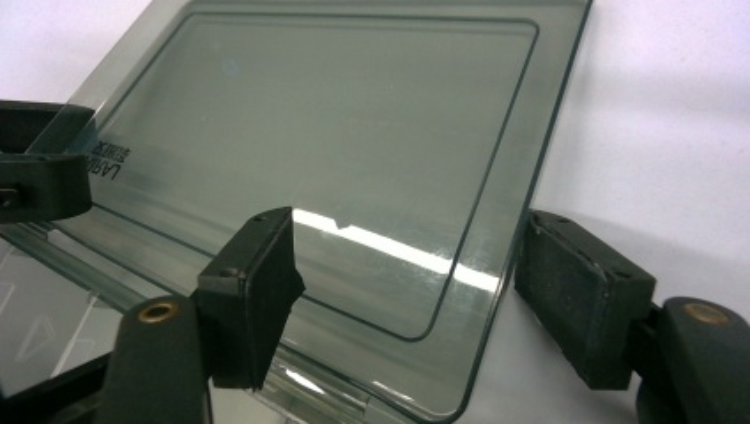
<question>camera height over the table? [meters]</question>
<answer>0.114 m</answer>
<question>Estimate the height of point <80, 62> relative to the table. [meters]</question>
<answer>0.000 m</answer>
